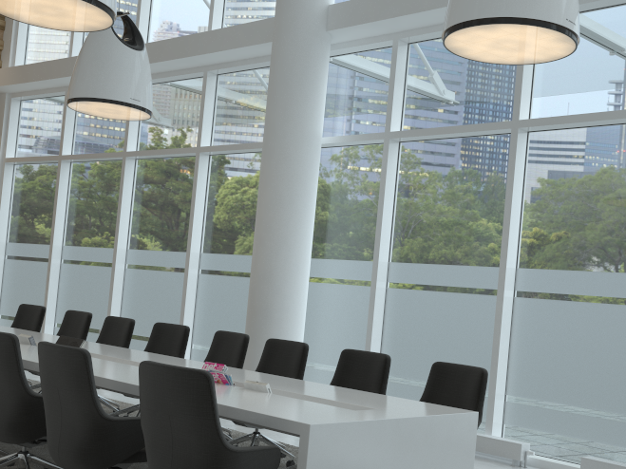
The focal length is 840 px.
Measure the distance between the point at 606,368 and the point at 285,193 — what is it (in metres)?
3.81

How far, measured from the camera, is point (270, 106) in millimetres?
9400

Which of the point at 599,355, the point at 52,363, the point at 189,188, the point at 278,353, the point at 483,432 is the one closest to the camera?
the point at 52,363

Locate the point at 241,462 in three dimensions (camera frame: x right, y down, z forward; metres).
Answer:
(-0.32, 1.03, 3.77)

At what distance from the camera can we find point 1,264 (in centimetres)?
1425

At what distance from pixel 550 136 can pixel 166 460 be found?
5.40 metres

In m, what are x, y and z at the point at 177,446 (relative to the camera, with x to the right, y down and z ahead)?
(-0.62, 0.97, 3.82)

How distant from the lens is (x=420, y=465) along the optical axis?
4570 millimetres

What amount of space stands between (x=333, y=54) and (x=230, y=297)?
330cm

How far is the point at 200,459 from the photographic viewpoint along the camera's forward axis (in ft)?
12.3

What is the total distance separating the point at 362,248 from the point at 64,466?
17.9 ft

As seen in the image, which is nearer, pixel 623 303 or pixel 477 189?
pixel 623 303

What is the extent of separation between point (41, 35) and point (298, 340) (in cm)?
806

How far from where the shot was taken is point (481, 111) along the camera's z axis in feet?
28.1

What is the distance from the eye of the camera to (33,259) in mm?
13785

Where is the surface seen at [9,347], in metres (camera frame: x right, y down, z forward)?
(-1.75, 0.65, 4.86)

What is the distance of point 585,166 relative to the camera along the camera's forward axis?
7.65 m

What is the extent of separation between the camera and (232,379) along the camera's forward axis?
526cm

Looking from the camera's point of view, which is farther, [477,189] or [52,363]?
[477,189]

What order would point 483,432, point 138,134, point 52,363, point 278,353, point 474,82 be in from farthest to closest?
point 138,134, point 474,82, point 483,432, point 278,353, point 52,363

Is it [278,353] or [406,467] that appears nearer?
[406,467]

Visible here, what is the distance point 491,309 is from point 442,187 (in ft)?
4.67

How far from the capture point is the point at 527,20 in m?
5.10
